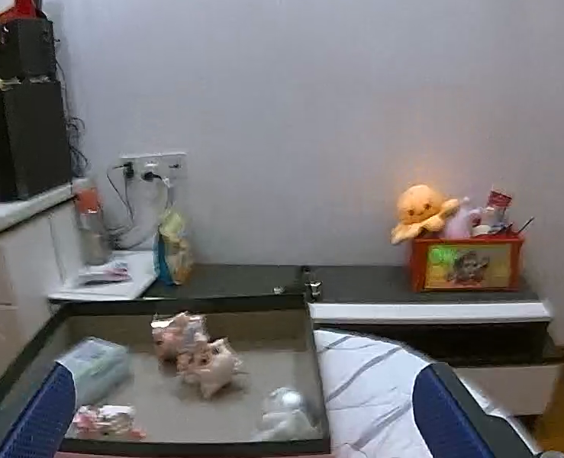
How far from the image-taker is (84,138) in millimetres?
1578

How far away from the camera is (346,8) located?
4.370ft

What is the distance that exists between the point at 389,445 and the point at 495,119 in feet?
4.22

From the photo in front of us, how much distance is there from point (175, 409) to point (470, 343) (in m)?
1.01

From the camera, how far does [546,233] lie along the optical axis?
1.42 m

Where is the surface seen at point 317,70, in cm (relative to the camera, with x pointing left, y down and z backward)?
(-11.6, -48.9, -140.3)

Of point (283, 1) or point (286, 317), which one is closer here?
point (286, 317)

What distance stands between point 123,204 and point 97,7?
72.4 centimetres

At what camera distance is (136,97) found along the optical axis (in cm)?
150.8

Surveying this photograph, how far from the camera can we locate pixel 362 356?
0.47 m

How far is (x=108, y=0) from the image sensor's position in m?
1.42

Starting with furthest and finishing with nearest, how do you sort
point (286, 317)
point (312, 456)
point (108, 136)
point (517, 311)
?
point (108, 136) > point (517, 311) > point (286, 317) > point (312, 456)

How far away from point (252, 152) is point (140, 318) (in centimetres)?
106.4

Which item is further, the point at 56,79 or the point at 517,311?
the point at 56,79

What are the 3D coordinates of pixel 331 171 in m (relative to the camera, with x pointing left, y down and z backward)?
(-0.158, -0.182, -1.486)

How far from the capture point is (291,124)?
146.3cm

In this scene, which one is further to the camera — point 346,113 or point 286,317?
point 346,113

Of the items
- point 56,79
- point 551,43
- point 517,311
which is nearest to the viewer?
point 517,311

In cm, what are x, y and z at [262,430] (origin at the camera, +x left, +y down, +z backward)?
(1.2, 14.2, -31.1)

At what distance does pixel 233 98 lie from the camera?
1.47 metres

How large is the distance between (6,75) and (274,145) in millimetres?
898

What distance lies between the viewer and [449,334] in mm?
1191

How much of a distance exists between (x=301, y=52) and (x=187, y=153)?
502 mm
